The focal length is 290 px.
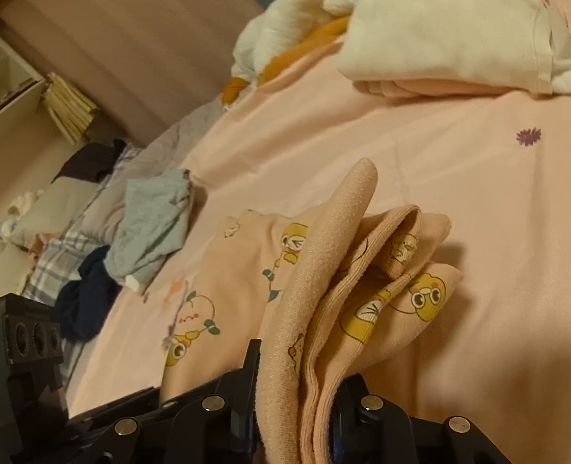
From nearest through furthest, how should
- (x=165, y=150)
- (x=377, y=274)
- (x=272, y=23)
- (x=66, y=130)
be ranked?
(x=377, y=274)
(x=272, y=23)
(x=165, y=150)
(x=66, y=130)

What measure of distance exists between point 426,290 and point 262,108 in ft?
1.521

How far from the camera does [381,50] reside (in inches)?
10.89

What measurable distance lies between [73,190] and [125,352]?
1.069m

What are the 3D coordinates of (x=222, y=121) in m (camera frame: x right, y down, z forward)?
(-0.123, -0.220, 0.535)

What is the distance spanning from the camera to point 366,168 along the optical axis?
10.5 cm

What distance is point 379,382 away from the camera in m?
0.141

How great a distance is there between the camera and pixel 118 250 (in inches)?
23.90

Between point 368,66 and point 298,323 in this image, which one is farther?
point 368,66

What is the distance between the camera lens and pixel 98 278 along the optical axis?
0.606 m

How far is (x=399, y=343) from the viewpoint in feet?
0.312

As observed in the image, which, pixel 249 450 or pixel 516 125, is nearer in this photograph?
pixel 249 450

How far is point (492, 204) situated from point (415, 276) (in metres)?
0.115

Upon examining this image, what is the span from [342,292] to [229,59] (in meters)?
1.350

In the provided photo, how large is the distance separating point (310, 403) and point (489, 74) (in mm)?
314

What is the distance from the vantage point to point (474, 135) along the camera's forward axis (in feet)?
0.699

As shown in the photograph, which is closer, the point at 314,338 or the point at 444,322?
the point at 314,338

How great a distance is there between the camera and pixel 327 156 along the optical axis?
369 millimetres

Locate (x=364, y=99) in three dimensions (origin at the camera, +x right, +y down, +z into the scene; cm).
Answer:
(10.5, -18.4, 35.9)

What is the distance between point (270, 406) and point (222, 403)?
1.4 centimetres

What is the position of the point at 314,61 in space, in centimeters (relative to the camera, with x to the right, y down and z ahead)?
(4.6, -28.4, 42.0)

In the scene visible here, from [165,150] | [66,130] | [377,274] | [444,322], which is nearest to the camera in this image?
[377,274]

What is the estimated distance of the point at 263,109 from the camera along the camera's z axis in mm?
482
